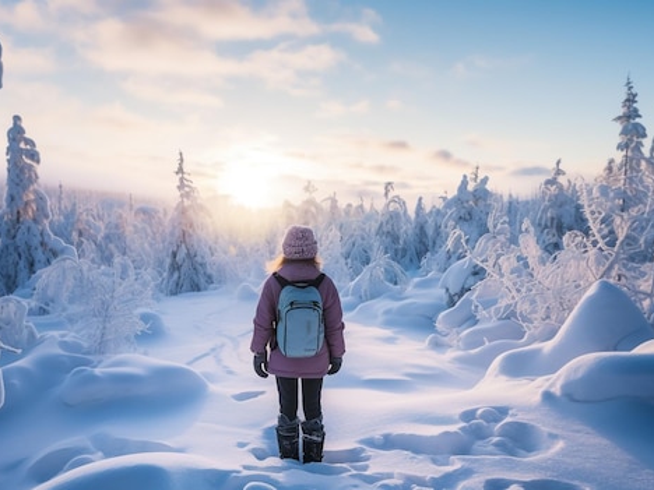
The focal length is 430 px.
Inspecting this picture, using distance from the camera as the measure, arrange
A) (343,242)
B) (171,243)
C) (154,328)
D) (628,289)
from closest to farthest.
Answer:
(628,289), (154,328), (171,243), (343,242)

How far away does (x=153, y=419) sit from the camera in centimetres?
496

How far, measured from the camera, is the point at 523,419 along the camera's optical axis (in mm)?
4101

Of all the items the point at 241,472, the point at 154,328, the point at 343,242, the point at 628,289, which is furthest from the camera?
the point at 343,242

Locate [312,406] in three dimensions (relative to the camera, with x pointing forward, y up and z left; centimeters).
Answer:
(376, -141, 14)

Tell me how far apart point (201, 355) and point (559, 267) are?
24.7 ft

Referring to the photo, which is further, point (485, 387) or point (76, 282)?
point (76, 282)

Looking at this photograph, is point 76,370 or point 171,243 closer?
point 76,370

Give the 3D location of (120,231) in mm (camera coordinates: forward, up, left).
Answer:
(42140, 1421, 20917)

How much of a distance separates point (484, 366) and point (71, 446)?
22.4 feet

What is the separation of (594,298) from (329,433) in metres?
4.13

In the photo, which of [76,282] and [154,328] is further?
[154,328]

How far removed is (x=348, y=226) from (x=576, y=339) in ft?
105

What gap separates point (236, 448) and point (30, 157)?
20594 mm

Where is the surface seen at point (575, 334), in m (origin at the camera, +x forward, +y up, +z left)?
(5.87, -1.16, -3.20)

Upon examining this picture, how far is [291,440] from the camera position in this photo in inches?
147

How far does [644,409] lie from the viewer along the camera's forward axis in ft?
12.9

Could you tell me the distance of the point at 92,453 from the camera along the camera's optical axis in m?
4.07

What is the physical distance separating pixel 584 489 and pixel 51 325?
596 inches

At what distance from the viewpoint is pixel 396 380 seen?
276 inches

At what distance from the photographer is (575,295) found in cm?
806

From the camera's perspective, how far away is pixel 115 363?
572 centimetres

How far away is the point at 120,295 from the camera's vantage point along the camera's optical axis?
931 centimetres
